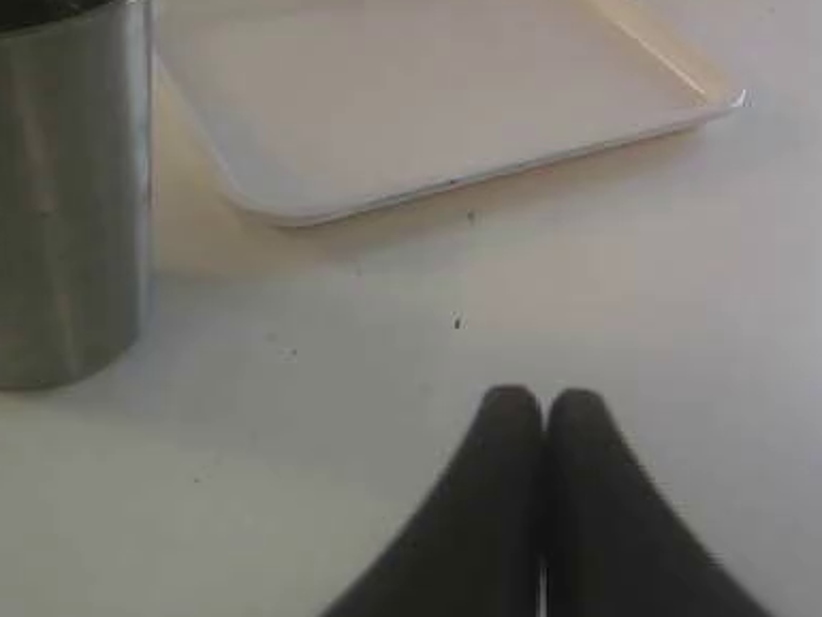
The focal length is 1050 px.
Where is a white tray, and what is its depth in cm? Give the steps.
Position in the image: (353, 84)
Edge pixels: (188, 109), (685, 46)
Span in the image = √((685 - 188)² + (109 - 46)²) = 501 px
Actual span ≈ 23.2 cm
Depth = focal length · actual span / span in the image = 1050 · 23.2 / 501 = 48.6 cm
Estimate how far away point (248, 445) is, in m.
0.299
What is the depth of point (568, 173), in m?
0.428
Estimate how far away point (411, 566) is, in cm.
8.0
